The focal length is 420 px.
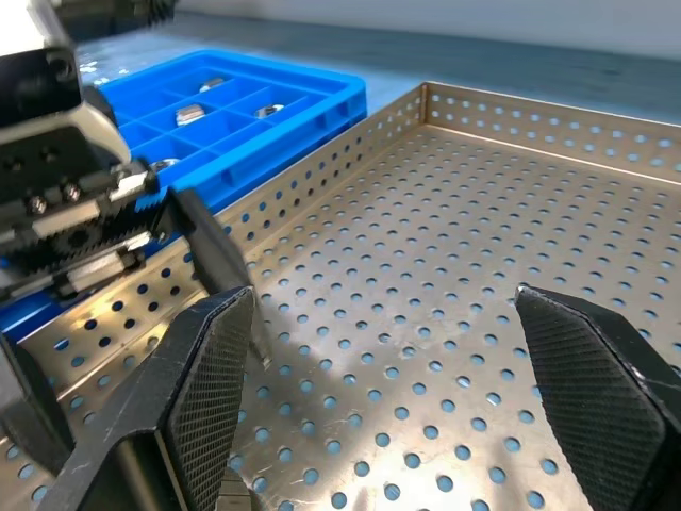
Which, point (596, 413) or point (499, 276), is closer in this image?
point (596, 413)

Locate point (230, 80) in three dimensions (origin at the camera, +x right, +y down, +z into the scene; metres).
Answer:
(-0.108, -0.185, 0.432)

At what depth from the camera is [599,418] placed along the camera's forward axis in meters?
0.07

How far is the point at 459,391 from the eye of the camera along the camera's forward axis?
191 millimetres

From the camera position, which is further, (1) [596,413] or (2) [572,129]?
(2) [572,129]

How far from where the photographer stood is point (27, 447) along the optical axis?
107 mm

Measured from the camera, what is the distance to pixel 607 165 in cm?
30.9

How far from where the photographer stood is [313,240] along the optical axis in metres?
0.28

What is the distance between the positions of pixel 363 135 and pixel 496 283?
0.16 meters

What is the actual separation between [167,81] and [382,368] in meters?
0.38

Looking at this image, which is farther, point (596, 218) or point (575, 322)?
point (596, 218)

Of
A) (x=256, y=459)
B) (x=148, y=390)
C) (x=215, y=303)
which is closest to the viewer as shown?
(x=148, y=390)

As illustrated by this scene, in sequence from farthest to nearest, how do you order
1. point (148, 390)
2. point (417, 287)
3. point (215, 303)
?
point (417, 287), point (215, 303), point (148, 390)

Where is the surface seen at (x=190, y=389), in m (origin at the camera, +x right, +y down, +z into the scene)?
(-0.022, 0.020, 0.064)

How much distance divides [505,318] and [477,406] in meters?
0.05

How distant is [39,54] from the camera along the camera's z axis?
96 mm

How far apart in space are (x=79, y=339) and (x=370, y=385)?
15.0cm

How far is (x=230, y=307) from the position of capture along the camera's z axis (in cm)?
8.6

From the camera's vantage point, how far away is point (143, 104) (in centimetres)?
41.9

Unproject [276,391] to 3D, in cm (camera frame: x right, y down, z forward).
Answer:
(-2.8, 6.4, 20.1)

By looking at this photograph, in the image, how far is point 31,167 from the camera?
0.411 feet

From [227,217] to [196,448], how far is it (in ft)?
0.67

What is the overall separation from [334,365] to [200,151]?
0.20 meters
